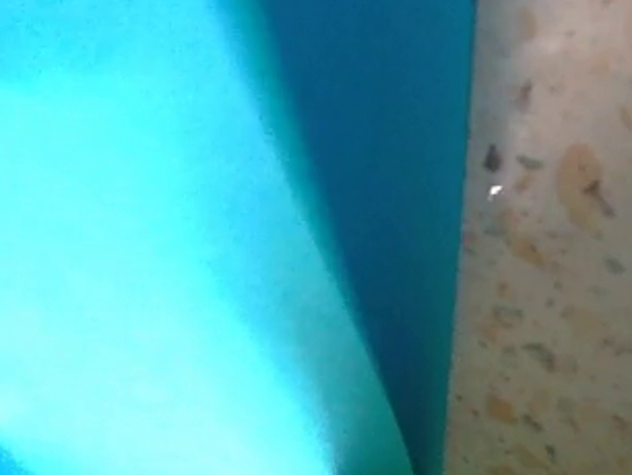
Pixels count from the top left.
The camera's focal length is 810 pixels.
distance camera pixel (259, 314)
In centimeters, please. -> About 8.1cm
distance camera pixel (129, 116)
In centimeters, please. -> About 7.8cm
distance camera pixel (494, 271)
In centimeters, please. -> About 6.2cm
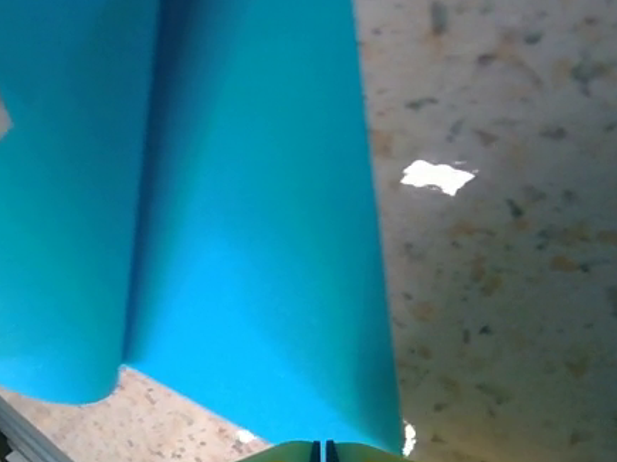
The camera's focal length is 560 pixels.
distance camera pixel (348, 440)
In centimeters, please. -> About 10.1cm
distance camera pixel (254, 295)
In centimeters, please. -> About 9.8cm
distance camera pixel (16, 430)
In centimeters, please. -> About 33.5cm
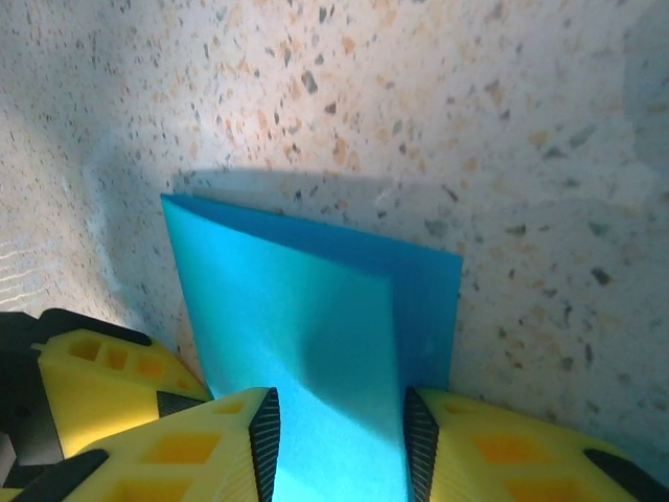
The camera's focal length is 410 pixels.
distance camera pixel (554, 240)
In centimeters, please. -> About 6.4cm
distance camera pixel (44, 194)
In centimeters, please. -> About 21.8cm
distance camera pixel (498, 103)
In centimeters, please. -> About 6.4cm
